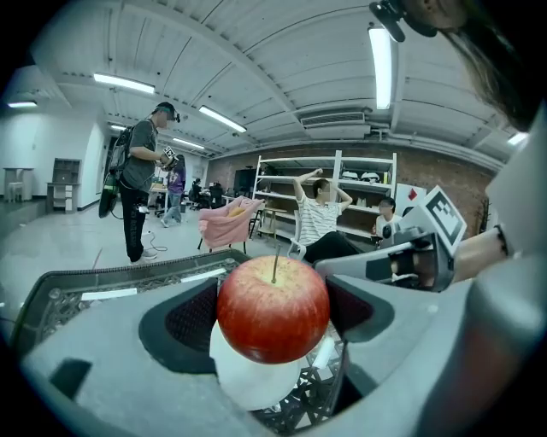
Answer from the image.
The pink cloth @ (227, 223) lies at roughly 4.5 ft from the camera.
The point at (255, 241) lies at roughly 8.6 ft from the camera.
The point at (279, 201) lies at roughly 11.6 ft from the camera.
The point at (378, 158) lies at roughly 7.4 ft from the camera.
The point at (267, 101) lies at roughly 7.3 ft from the camera.
